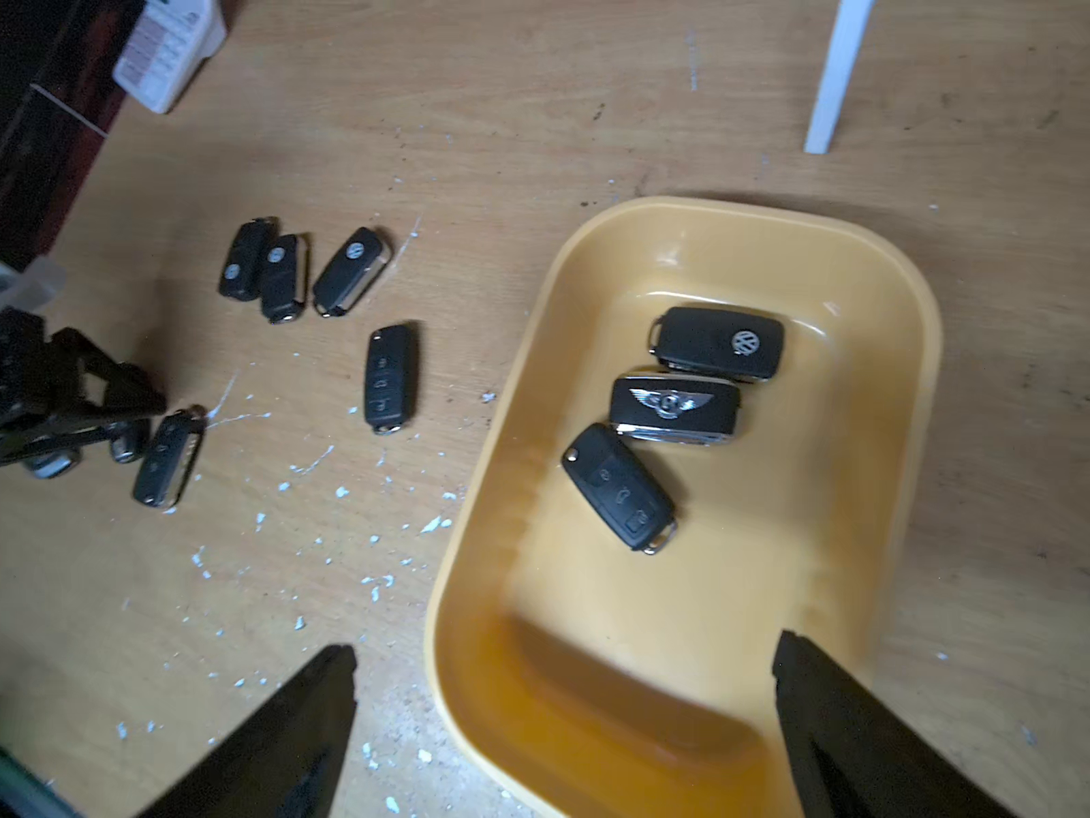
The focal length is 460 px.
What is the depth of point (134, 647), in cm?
32.6
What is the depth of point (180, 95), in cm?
50.0
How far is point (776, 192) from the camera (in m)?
0.275
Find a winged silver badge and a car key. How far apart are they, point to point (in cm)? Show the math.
Winged silver badge: pixel (671, 401), depth ≈ 23.9 cm
Car key: pixel (608, 472), depth ≈ 24.2 cm
Difference in the image plane ≈ 4.8 cm
Depth difference = 24.2 − 23.9 = 0.3 cm
Total distance = √(difference in the image plane² + depth difference²) = √(4.8² + 0.3²) = 4.8 cm
